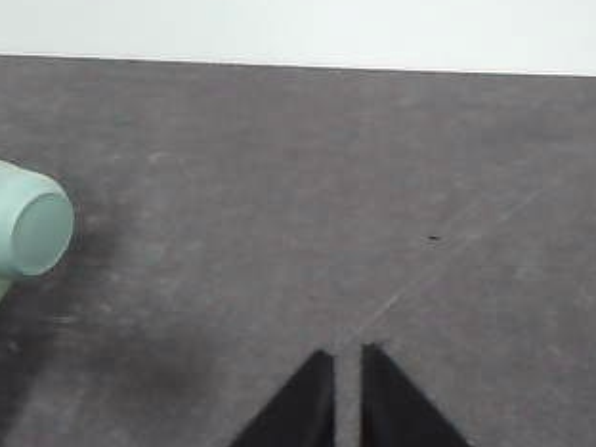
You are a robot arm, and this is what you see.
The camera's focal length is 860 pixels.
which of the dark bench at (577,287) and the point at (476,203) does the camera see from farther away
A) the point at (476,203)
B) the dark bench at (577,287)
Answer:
A
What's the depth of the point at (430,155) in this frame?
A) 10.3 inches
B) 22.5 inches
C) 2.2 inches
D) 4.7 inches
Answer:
B
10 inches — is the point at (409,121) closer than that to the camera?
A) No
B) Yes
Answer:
A
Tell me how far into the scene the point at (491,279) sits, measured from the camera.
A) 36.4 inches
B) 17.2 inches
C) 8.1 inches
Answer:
B
